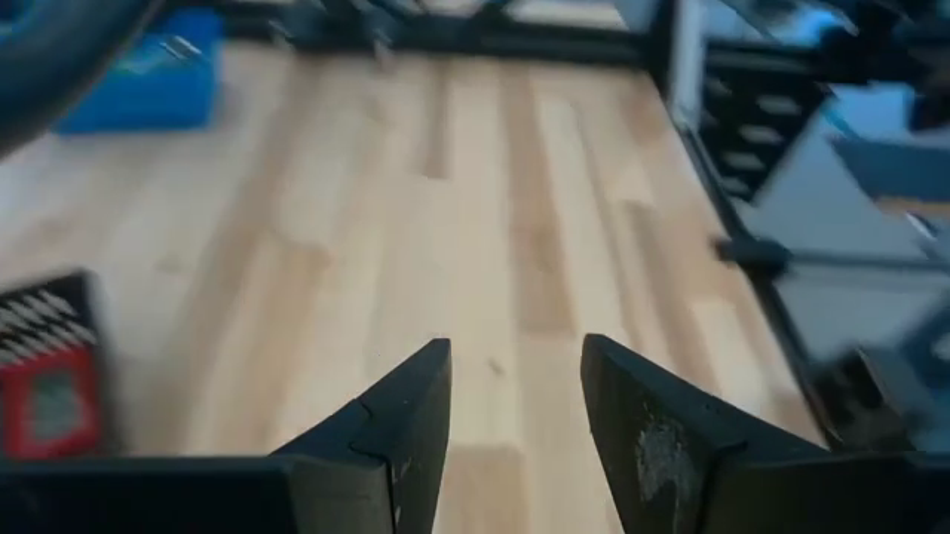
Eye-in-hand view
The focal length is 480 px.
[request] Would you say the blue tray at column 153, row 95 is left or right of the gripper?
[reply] left
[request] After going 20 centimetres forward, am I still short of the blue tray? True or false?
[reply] true
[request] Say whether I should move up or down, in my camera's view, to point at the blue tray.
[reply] up
